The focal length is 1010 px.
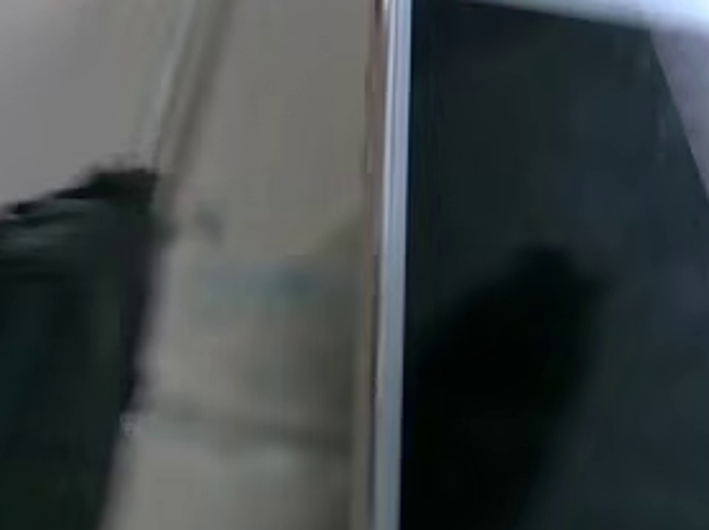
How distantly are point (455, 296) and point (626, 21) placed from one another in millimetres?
42

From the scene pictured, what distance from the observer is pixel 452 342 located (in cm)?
10.7

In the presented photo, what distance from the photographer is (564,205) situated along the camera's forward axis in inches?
4.43

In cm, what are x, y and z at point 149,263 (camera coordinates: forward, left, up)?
(9.7, 2.0, 0.0)

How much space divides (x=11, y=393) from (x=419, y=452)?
0.050 m

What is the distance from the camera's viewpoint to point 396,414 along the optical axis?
4.11 inches

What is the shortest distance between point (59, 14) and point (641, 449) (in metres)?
0.098

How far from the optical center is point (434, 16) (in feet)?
0.379

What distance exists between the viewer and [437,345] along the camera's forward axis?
10.6 cm

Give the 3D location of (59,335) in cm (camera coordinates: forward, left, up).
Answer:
(7.0, 2.0, -0.5)

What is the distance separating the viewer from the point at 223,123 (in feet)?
0.448

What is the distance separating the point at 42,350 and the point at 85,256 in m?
0.011

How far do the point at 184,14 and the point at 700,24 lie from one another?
7.1 centimetres

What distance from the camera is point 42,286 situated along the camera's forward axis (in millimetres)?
71

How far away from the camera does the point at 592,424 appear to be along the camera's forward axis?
10.7cm

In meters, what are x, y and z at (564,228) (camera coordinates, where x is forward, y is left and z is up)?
(0.112, -0.023, 0.004)

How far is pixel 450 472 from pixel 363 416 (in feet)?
0.034

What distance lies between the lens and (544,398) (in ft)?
0.350
